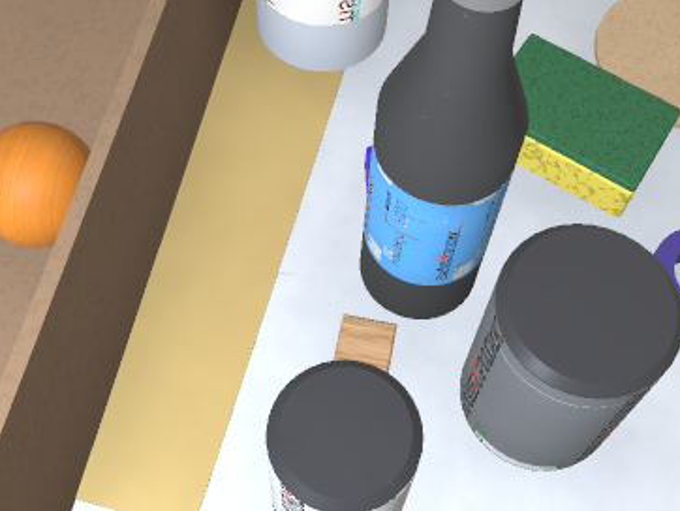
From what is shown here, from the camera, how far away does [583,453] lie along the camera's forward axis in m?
0.450

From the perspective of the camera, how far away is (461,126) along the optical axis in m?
0.364

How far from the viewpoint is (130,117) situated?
0.420 m

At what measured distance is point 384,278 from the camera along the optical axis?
1.572 feet

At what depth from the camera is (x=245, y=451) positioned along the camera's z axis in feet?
1.544

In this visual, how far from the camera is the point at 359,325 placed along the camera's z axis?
18.59 inches

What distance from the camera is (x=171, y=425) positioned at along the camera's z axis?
0.474 meters

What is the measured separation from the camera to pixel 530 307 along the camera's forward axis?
0.387m

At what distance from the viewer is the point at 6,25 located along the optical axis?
57.4 cm
